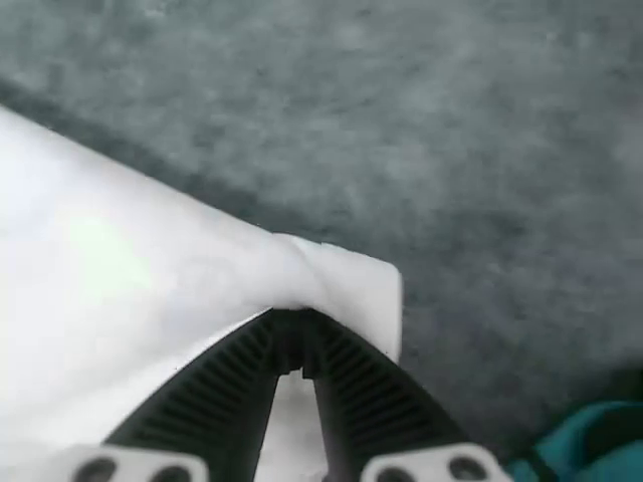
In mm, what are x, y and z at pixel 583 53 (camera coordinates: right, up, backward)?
(63, 47, -114)

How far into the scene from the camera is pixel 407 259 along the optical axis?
0.13 m

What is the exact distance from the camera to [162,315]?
121mm

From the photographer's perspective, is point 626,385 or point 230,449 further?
point 626,385

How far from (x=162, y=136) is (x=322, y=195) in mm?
42

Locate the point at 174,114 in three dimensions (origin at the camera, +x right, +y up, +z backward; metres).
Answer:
(-0.038, 0.031, -0.110)

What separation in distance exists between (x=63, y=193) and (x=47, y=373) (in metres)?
0.05

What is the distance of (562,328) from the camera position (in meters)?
0.14

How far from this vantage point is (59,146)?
4.37 inches

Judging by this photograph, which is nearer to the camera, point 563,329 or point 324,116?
point 324,116

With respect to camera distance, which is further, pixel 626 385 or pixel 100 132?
pixel 626 385

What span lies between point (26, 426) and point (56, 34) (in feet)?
0.34

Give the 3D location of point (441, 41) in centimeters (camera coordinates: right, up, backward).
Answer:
(2.7, 4.8, -11.0)

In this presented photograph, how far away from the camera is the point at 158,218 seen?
0.377ft

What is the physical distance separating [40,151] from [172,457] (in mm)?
82

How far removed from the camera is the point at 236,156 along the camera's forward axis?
0.12 m

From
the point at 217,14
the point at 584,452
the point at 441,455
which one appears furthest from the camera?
the point at 584,452

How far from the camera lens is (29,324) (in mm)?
118

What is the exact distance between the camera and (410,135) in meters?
0.12

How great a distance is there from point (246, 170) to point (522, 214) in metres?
0.08

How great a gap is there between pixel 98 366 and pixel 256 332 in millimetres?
46

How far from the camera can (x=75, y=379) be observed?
0.12 metres

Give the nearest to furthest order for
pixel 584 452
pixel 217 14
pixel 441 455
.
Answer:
1. pixel 441 455
2. pixel 217 14
3. pixel 584 452
